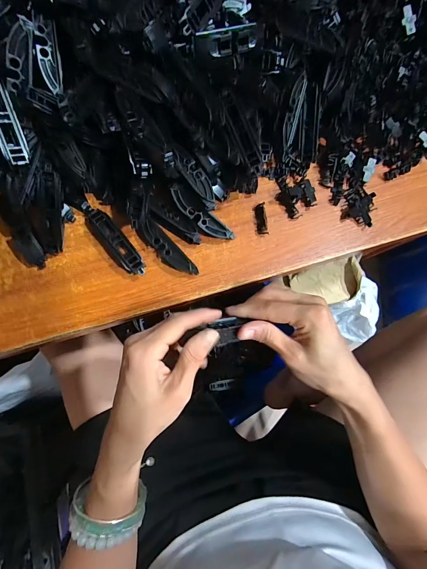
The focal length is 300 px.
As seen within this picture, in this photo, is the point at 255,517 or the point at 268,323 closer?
the point at 268,323

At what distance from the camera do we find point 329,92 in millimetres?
304

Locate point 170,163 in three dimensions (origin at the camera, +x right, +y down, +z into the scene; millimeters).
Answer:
(-34, -98, 240)

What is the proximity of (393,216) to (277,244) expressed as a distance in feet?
0.46

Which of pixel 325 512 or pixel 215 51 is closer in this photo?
pixel 215 51

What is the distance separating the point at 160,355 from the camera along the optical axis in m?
0.22

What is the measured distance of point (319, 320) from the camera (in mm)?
235

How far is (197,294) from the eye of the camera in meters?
0.31

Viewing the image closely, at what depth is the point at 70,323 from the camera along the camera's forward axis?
28.8cm

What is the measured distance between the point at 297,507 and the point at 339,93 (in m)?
0.43

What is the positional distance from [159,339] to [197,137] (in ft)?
0.57

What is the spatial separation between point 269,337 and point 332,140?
0.767ft

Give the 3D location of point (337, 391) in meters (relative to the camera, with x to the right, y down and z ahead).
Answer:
(0.103, 0.089, 0.247)

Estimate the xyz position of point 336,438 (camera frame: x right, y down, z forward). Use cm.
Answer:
(13.4, 16.6, 32.2)

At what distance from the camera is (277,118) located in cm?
31.1

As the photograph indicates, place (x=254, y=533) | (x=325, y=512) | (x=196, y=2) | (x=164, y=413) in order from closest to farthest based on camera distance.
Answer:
1. (x=164, y=413)
2. (x=196, y=2)
3. (x=254, y=533)
4. (x=325, y=512)

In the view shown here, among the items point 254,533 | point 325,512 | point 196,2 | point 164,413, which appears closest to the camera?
point 164,413

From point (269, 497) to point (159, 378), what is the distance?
0.21m

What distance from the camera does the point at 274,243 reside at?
32.4 cm

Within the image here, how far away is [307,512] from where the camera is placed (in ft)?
1.00

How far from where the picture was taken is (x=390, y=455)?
0.850 ft

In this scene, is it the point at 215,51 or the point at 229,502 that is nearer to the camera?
the point at 215,51

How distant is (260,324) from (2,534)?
2.217ft
